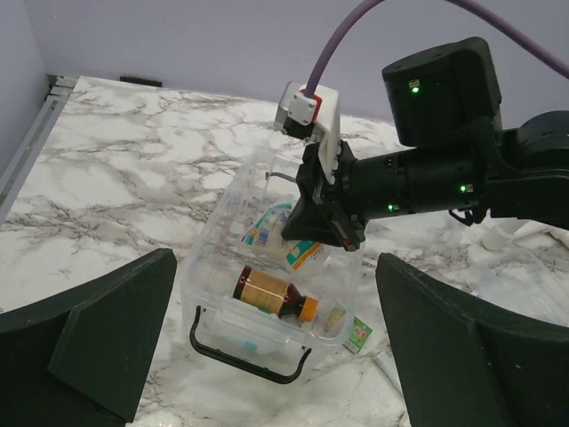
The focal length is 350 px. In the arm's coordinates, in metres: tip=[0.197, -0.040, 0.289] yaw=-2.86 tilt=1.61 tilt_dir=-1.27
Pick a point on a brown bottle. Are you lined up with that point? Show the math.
Brown bottle: pixel (276, 295)
Spot straight below the gripper: (214, 417)
Gap right in the image ≈ 0.050 m
Gap up in the image ≈ 0.120 m
Image right, in the arm's axes = (cos(yaw), sin(yaw)) = (cos(-2.86), sin(-2.86)) = (-0.961, -0.278)
Image up, in the arm's axes = (-sin(yaw), cos(yaw)) = (0.278, -0.961)
Move = gap right × image right + gap up × image up = 0.050 × (-0.961, -0.278) + 0.120 × (0.278, -0.961) = (-0.015, -0.129) m
New position = tip + move = (0.197, -0.040) + (-0.015, -0.129) = (0.182, -0.169) m
Distance to move = √((-0.015)² + (-0.129)²) = 0.130 m
Lined up (within 0.02 m)? 0.130 ≥ 0.02, so no
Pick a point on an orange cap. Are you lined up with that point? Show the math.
Orange cap: pixel (311, 304)
Spot straight below the gripper: (214, 417)
Gap right in the image ≈ 0.095 m
Gap up in the image ≈ 0.117 m
Image right, in the arm's axes = (cos(yaw), sin(yaw)) = (cos(-2.86), sin(-2.86)) = (-0.961, -0.278)
Image up, in the arm's axes = (-sin(yaw), cos(yaw)) = (0.278, -0.961)
Move = gap right × image right + gap up × image up = 0.095 × (-0.961, -0.278) + 0.117 × (0.278, -0.961) = (-0.059, -0.139) m
New position = tip + move = (0.197, -0.040) + (-0.059, -0.139) = (0.138, -0.179) m
Distance to move = √((-0.059)² + (-0.139)²) = 0.151 m
Lined up (within 0.02 m)? 0.151 ≥ 0.02, so no
